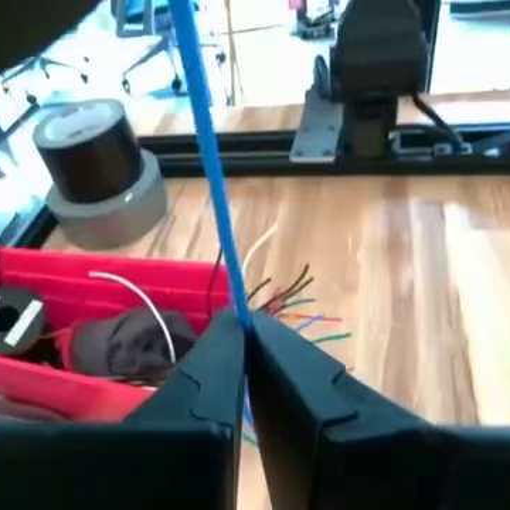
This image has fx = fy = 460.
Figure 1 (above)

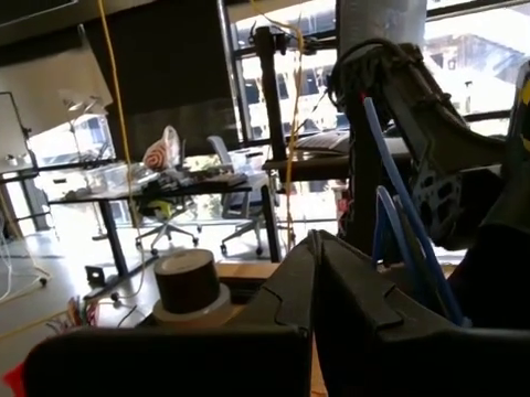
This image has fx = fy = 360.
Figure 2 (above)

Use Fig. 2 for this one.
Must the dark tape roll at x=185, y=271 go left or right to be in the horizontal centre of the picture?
right
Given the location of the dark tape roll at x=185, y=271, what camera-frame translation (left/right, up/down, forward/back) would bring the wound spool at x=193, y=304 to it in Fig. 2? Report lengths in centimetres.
left by 1.0 centimeters; up by 5.7 centimeters; back by 1.0 centimeters
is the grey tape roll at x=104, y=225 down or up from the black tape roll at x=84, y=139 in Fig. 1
down
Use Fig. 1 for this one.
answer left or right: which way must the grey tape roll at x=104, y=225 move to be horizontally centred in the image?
right
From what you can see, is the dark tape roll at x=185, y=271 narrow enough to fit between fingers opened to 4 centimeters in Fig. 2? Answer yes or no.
no
